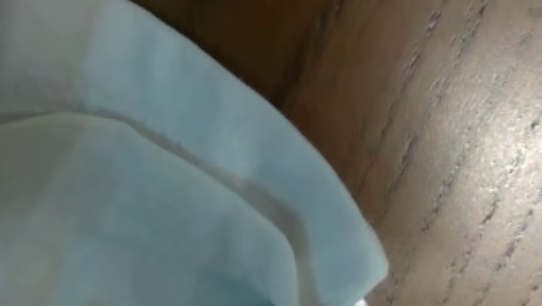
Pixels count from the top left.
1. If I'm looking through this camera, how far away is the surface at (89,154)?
8.2 centimeters
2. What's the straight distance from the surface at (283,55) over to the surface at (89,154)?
3.1 centimeters
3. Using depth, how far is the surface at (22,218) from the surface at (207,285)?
2.9 centimeters
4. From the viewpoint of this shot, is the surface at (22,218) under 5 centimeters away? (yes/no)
no
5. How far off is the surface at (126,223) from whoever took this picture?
8.5 centimeters
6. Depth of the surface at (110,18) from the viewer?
7.5 centimeters
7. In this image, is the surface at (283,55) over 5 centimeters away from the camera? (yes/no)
yes
